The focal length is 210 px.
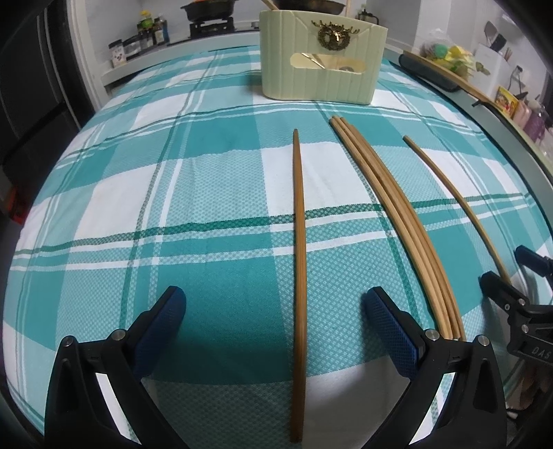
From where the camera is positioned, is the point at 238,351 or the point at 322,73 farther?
the point at 322,73

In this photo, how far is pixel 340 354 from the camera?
0.090 meters

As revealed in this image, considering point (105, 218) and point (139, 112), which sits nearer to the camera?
point (105, 218)

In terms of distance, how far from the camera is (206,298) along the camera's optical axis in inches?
4.21

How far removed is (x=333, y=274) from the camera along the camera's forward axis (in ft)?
0.375

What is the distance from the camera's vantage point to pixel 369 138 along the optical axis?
19.1cm

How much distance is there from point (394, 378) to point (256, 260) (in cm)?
10.4

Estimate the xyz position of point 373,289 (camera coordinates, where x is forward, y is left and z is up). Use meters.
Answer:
(0.097, -0.050, -0.031)

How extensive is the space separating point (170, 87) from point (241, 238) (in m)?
0.362

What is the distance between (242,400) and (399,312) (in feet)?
0.275

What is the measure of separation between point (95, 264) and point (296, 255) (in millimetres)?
145

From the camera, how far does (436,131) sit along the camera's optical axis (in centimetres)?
22.1

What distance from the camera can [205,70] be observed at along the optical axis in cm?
33.9

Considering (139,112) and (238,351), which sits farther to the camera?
(139,112)

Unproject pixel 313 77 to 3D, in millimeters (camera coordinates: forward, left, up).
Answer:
(209, -47, 183)

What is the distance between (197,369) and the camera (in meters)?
0.085

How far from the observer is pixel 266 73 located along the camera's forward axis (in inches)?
8.34

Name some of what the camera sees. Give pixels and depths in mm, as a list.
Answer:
- pale green utensil holder [322, 68]: 197 mm
- teal checked cloth [172, 207]: 141 mm
